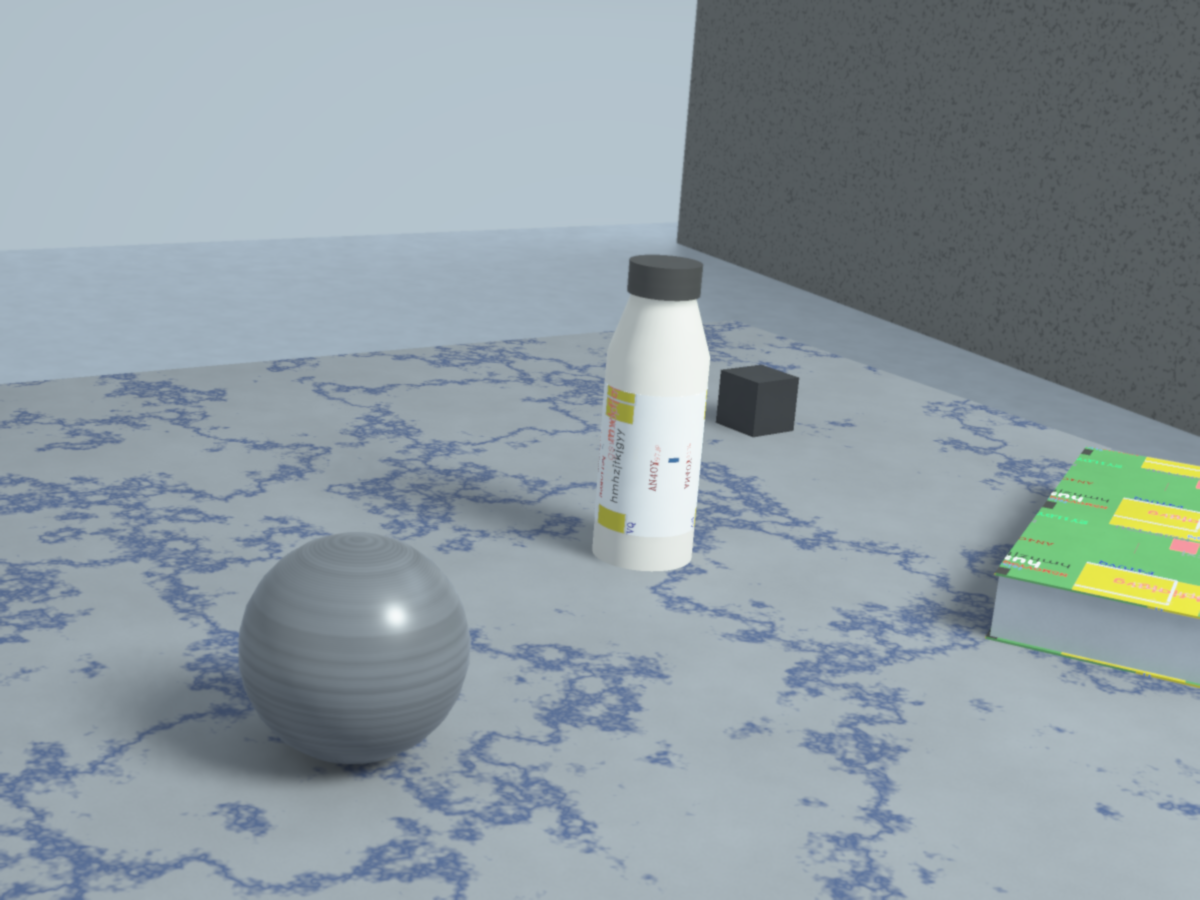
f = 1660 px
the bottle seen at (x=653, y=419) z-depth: 26 inches.
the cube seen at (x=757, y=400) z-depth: 35 inches.
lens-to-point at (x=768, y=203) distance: 202 inches.
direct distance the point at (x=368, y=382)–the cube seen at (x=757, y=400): 9 inches.
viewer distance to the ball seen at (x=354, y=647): 19 inches.
